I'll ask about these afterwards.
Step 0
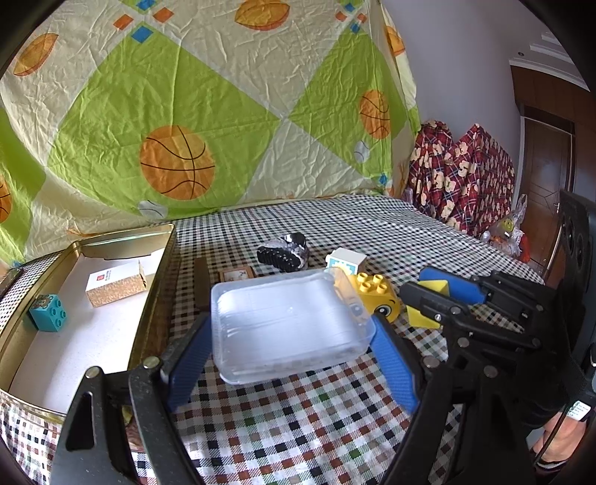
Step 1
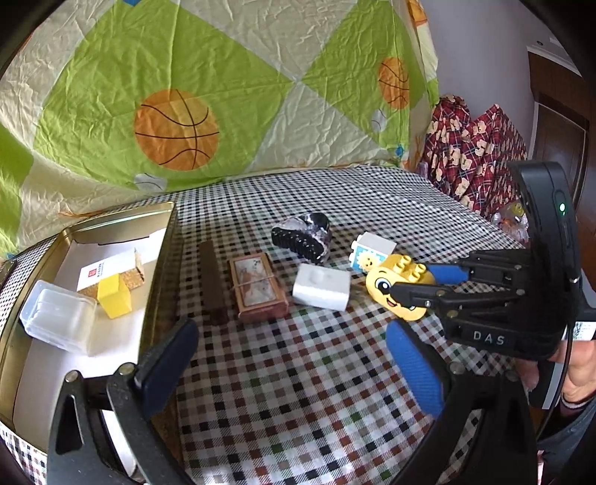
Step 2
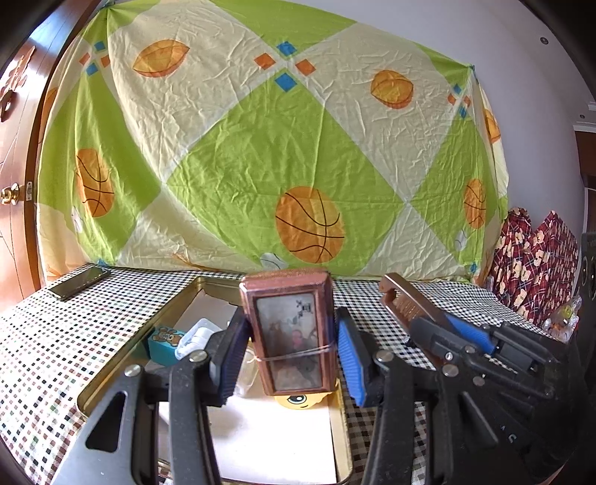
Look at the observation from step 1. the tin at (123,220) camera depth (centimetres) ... 24.1
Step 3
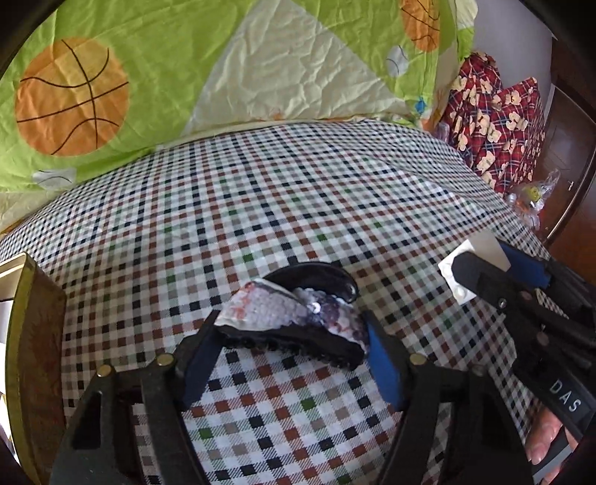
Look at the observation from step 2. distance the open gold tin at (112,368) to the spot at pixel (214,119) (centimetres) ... 43.8
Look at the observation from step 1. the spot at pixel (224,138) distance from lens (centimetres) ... 36.8
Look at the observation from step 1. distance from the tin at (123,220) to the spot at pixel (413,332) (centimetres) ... 32.9
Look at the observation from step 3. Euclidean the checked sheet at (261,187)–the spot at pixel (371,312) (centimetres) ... 14.7
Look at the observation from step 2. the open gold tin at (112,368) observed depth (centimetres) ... 13.3
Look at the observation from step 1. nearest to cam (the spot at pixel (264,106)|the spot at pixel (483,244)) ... spot at pixel (483,244)
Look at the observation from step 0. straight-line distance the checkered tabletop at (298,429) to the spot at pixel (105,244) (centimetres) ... 36.0
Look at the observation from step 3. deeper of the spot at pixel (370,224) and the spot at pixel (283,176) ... spot at pixel (283,176)
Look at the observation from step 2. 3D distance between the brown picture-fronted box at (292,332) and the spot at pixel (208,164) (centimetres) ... 39.8
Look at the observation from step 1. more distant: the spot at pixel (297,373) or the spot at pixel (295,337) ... spot at pixel (295,337)
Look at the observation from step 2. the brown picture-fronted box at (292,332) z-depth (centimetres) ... 10.5
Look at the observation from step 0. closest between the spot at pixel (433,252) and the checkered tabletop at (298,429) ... checkered tabletop at (298,429)
